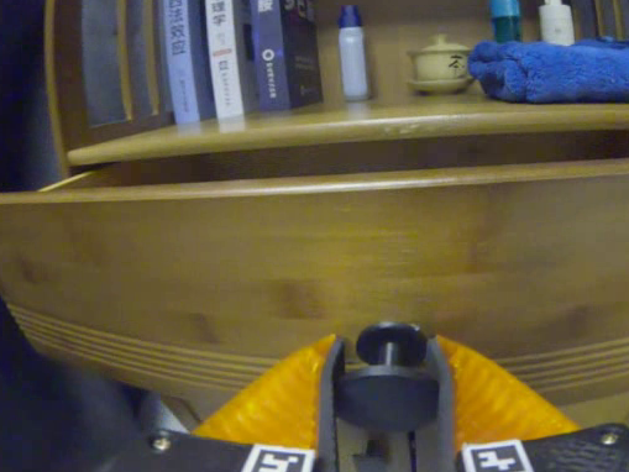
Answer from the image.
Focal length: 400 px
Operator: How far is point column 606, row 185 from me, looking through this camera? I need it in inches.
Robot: 4.4 inches from the camera.
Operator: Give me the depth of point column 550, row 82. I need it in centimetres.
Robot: Point column 550, row 82 sits about 22.7 centimetres away.
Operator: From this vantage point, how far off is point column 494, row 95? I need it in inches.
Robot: Somewhere near 12.0 inches.
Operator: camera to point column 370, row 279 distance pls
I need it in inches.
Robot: Maybe 5.6 inches.
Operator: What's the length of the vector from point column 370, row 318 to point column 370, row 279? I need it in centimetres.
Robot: They're about 1.9 centimetres apart.
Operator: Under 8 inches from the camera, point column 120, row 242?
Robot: yes
